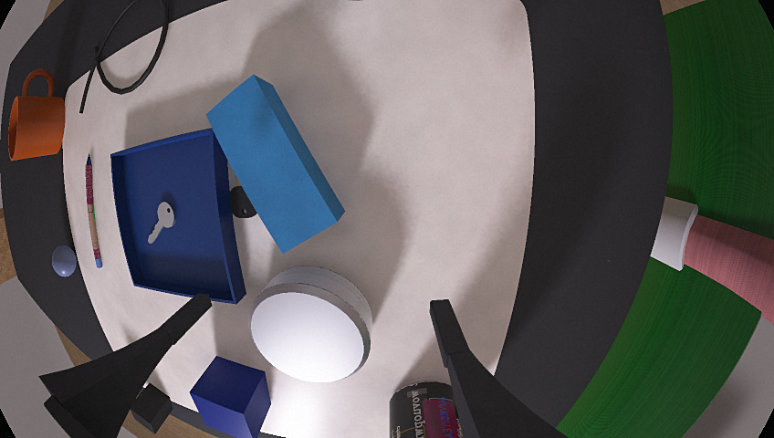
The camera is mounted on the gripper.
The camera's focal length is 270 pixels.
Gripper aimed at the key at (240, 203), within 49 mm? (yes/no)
no

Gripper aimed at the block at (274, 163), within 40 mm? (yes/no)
no

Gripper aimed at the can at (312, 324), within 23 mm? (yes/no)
no

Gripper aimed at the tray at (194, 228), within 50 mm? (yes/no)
no

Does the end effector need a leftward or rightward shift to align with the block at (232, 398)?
Left, as far as I can tell.

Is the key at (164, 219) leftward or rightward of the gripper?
From what I can see, left.

